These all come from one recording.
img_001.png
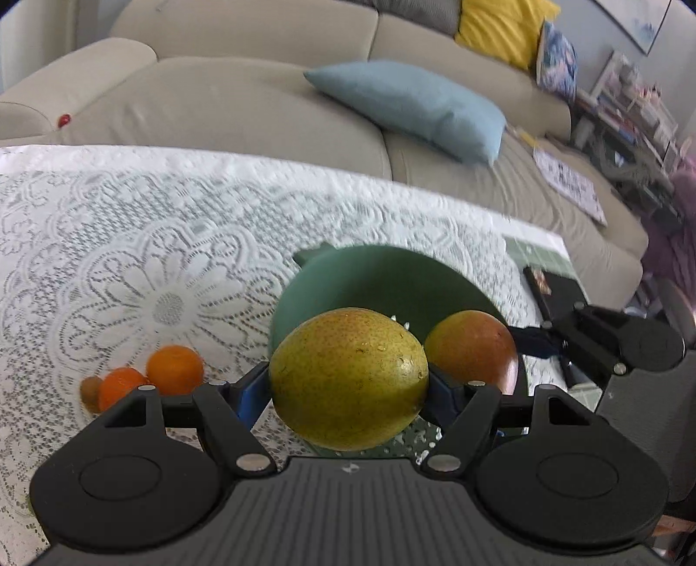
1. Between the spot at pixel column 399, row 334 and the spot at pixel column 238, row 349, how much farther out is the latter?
Seen from the camera, the spot at pixel column 238, row 349 lies further off than the spot at pixel column 399, row 334 by about 13.9 centimetres.
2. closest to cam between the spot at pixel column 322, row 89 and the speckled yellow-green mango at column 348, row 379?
Out of the spot at pixel column 322, row 89 and the speckled yellow-green mango at column 348, row 379, closest to the camera is the speckled yellow-green mango at column 348, row 379.
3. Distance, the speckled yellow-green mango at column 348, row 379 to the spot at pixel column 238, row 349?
A straight line from the speckled yellow-green mango at column 348, row 379 to the spot at pixel column 238, row 349 would be 18.0 centimetres long.
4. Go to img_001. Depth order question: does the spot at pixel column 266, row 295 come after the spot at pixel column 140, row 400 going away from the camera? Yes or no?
Yes
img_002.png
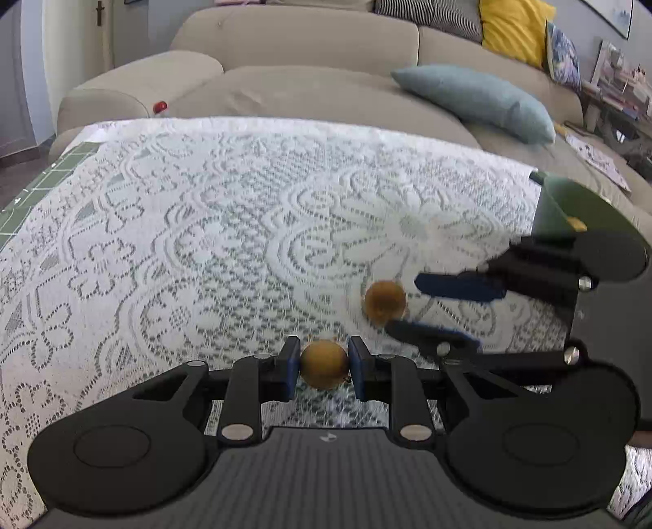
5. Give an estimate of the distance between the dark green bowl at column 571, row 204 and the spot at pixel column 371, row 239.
The actual distance between the dark green bowl at column 571, row 204 and the spot at pixel column 371, row 239 is close to 24.8 centimetres.
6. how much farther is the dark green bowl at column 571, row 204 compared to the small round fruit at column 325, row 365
The depth of the dark green bowl at column 571, row 204 exceeds that of the small round fruit at column 325, row 365 by 13.1 centimetres.
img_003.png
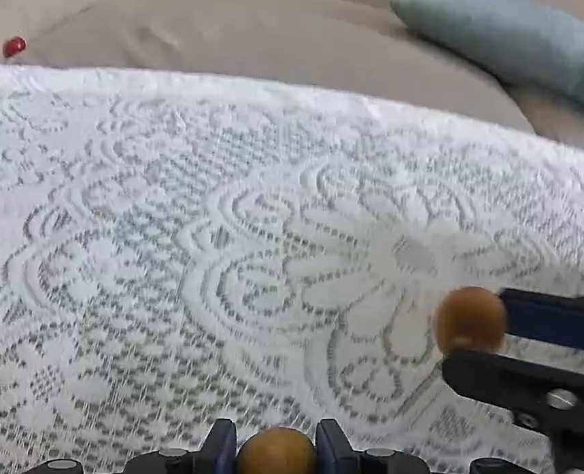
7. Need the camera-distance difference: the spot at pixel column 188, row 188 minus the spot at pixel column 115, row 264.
Along the viewing axis, the spot at pixel column 188, row 188 lies beyond the spot at pixel column 115, row 264 by 6.8 centimetres.
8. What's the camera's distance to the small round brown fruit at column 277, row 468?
Relative to the camera, the small round brown fruit at column 277, row 468 sits at a depth of 12.0 centimetres.
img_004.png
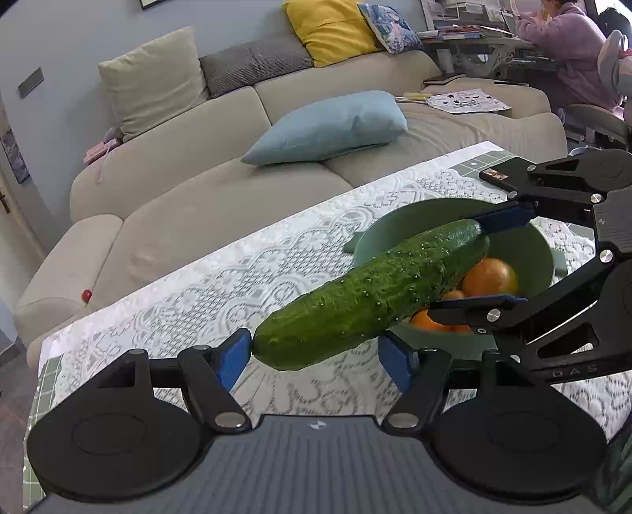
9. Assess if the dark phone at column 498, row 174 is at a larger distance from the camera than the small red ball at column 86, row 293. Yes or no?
No
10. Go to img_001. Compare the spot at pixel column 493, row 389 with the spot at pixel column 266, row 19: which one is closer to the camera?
Of the two, the spot at pixel column 493, row 389 and the spot at pixel column 266, row 19, the one nearest the camera is the spot at pixel column 493, row 389.
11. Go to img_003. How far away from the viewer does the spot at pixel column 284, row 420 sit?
The depth of the spot at pixel column 284, row 420 is 19.2 centimetres.
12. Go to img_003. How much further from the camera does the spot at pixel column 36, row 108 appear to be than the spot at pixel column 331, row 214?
The extra depth of the spot at pixel column 36, row 108 over the spot at pixel column 331, row 214 is 8.4 centimetres.
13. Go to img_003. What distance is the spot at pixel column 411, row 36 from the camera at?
The distance between the camera and the spot at pixel column 411, row 36 comes out to 77.3 centimetres.
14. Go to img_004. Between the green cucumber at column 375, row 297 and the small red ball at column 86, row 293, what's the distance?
Measured point to point, the green cucumber at column 375, row 297 and the small red ball at column 86, row 293 are 78.9 centimetres apart.
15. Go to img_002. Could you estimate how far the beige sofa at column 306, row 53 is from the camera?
The beige sofa at column 306, row 53 has a depth from the camera of 91.8 centimetres.
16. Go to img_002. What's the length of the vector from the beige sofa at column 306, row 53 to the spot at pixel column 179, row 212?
Measured point to point, the beige sofa at column 306, row 53 and the spot at pixel column 179, row 212 are 101.1 centimetres apart.
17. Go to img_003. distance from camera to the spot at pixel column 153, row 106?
The spot at pixel column 153, row 106 lies at roughly 42.3 centimetres from the camera.
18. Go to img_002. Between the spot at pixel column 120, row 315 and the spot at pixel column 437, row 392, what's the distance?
Measured in 3D, the distance from the spot at pixel column 120, row 315 to the spot at pixel column 437, row 392 is 19.6 centimetres.
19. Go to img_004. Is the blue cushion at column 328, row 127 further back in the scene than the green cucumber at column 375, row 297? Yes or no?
Yes
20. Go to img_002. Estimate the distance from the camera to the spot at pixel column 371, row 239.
The depth of the spot at pixel column 371, row 239 is 25.5 centimetres.
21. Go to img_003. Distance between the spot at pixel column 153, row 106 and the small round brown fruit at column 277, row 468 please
The estimated distance from the small round brown fruit at column 277, row 468 to the spot at pixel column 153, row 106 is 36.9 centimetres.
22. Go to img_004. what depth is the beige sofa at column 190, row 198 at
The estimated depth of the beige sofa at column 190, row 198 from the camera is 77.6 centimetres.
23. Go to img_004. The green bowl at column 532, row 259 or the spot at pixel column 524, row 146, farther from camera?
Between the green bowl at column 532, row 259 and the spot at pixel column 524, row 146, the one lying at greater depth is the spot at pixel column 524, row 146.
